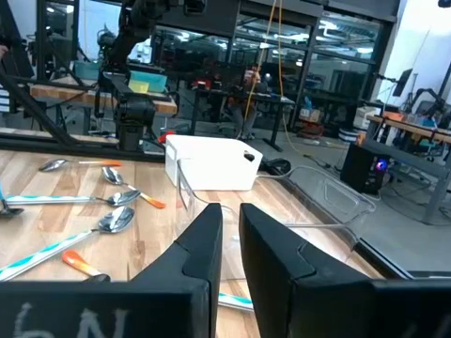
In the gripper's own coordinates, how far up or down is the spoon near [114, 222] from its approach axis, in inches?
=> 6.3 inches down
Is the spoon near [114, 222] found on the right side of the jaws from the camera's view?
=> Nope
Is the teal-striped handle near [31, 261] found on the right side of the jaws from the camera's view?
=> Nope
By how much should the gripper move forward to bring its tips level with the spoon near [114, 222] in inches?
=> Approx. 10.5 inches
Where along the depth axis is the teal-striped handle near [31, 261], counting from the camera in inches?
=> Approx. 12.6 inches
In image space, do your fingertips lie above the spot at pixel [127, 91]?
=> Nope
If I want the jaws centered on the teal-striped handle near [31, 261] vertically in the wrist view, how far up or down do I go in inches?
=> 5.9 inches down
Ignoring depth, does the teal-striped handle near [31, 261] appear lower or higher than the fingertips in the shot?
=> Lower
